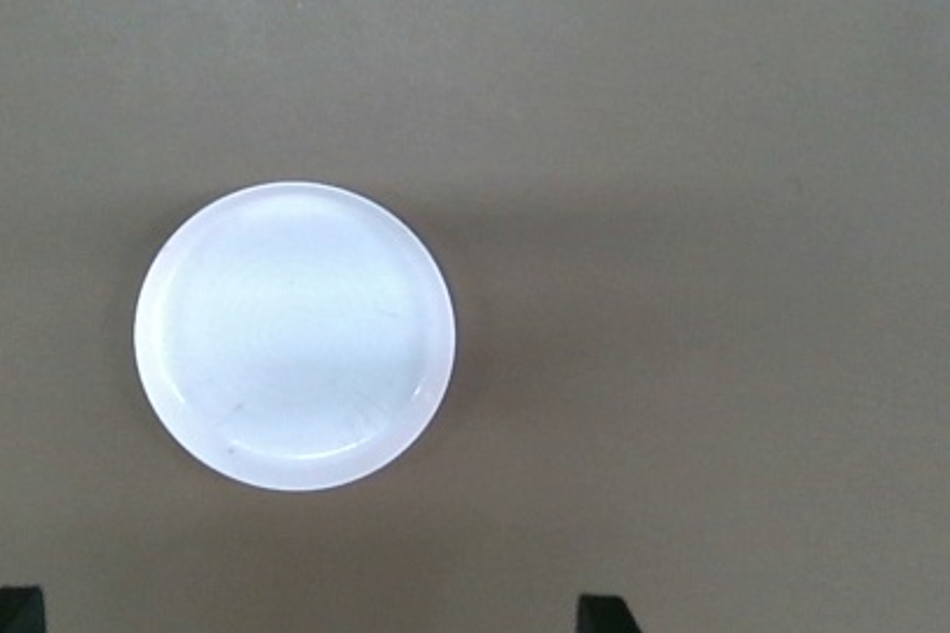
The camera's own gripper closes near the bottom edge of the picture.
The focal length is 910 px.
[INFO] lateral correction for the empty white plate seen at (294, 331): Left.
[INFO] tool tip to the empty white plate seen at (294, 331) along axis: 0.378 meters.
